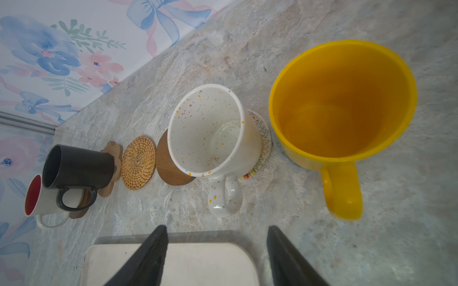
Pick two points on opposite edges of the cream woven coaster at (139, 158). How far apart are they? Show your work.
True size ≈ 10.6 cm
Edges: (137, 189), (138, 137)
Size in pixels = √((138 - 137)² + (189 - 137)²) = 52 px
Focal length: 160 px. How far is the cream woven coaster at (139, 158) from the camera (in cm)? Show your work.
Depth = focal length × true size / size in pixels = 160 × 10.6 / 52 = 32.6 cm
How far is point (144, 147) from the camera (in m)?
0.344
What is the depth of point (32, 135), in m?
0.634
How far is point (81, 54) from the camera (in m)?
0.410
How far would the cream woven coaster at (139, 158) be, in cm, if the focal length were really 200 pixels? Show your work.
Depth = focal length × true size / size in pixels = 200 × 10.6 / 52 = 40.8 cm
